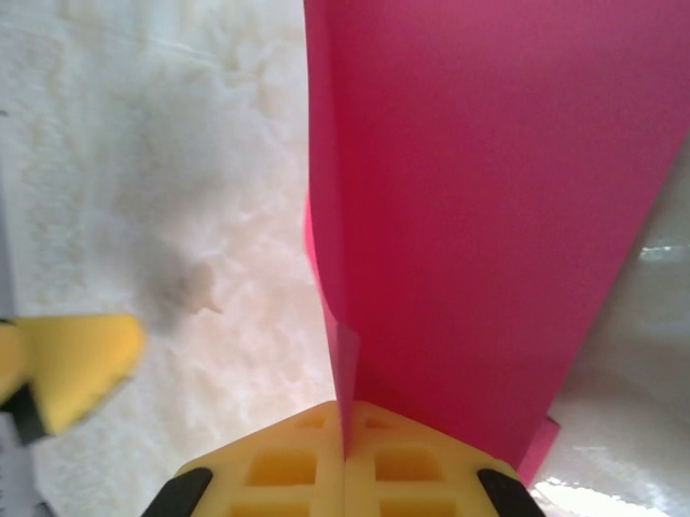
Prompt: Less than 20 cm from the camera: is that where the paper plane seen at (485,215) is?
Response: Yep

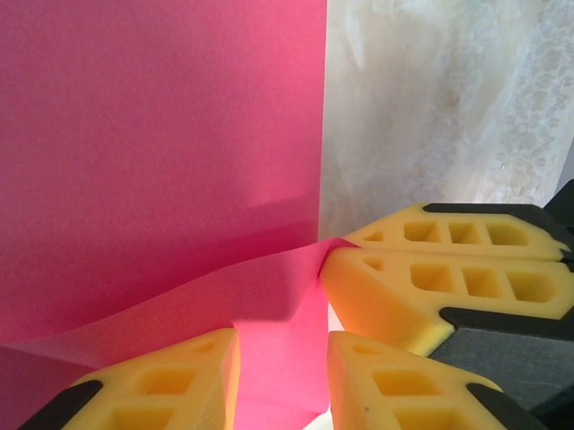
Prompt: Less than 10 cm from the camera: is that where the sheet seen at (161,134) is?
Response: Yep

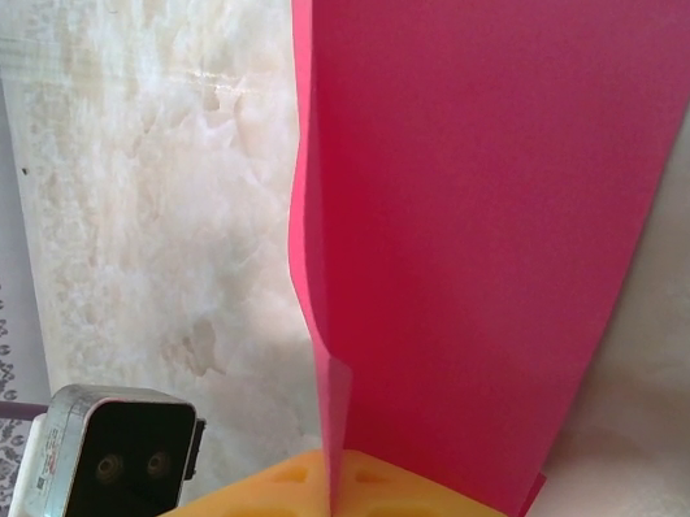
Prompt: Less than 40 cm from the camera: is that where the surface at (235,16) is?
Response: Yep

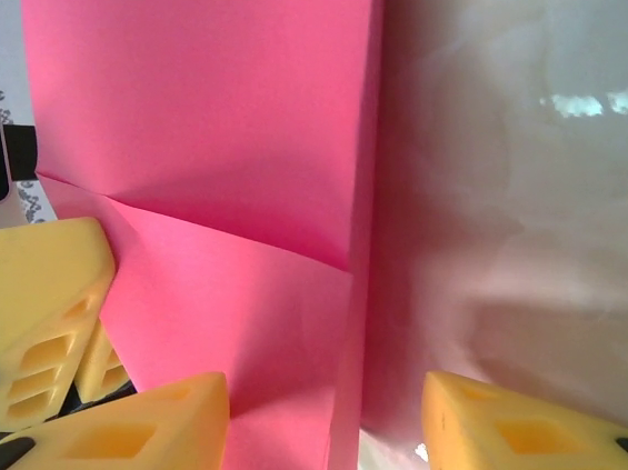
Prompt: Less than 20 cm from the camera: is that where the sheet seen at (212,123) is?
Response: Yep

